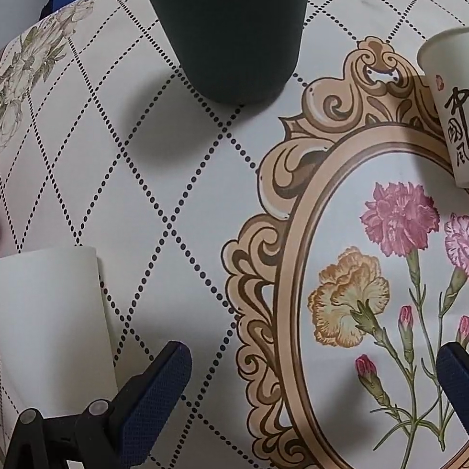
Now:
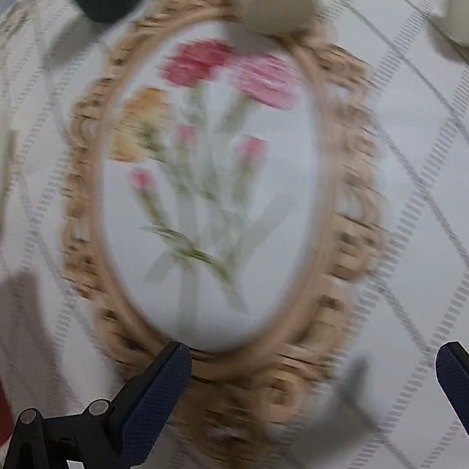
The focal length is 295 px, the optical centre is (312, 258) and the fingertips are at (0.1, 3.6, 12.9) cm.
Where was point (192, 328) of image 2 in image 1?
out of view
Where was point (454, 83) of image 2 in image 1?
out of view
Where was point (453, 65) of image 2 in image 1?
out of view
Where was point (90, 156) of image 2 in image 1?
[272, 332]
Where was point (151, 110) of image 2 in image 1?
[363, 284]
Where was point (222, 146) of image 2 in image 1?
[437, 325]
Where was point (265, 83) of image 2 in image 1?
out of view
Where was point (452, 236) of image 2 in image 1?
out of view
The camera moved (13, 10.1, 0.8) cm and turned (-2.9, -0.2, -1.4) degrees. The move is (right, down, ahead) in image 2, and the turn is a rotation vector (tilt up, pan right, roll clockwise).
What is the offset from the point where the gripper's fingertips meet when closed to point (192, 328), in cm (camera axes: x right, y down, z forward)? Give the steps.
In image 1: out of view, so can't triangulate
Depth by eye: about 15.7 cm
Right of the camera: about -6.9 cm
Down from the camera: about 4.0 cm
From the fingertips = (right, down, depth) - fingertips = (-6.9, 4.0, 15.7) - (0.1, 3.6, 12.9) = (-7.0, 0.4, 2.8) cm
Between the fingers? no
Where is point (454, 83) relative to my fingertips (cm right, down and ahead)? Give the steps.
In image 1: out of view, so can't triangulate
Depth by eye: about 17.2 cm
Right of the camera: about 10.6 cm
Down from the camera: about -13.0 cm
From the fingertips = (right, down, depth) - fingertips = (10.6, -13.0, 17.2) - (0.1, 3.6, 12.9) = (10.5, -16.6, 4.3) cm
Between the fingers? no
